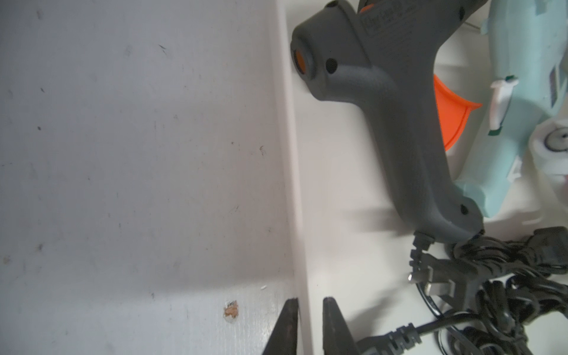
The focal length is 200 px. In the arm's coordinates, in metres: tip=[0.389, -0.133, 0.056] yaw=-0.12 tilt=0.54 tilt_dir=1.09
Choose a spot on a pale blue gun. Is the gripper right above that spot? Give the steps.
Pale blue gun: pixel (525, 25)
Going straight down, the gripper lands at: (281, 268)
Gap right in the image ~ 0.135 m
Gap up in the image ~ 0.136 m
Image right, in the arm's axes = (cos(yaw), sin(yaw)) = (cos(-0.12), sin(-0.12)) = (0.993, -0.120)
Image up, in the arm's axes = (-sin(yaw), cos(yaw)) = (0.120, 0.993)
Move = gap right * image right + gap up * image up = 0.135 * (0.993, -0.120) + 0.136 * (0.120, 0.993) = (0.150, 0.119) m
New position = tip + move = (0.389, -0.133) + (0.150, 0.119) = (0.539, -0.014) m
Length of the move = sqrt(0.150**2 + 0.119**2) = 0.191 m
Lined up (within 0.02 m)? 0.191 >= 0.02, so no
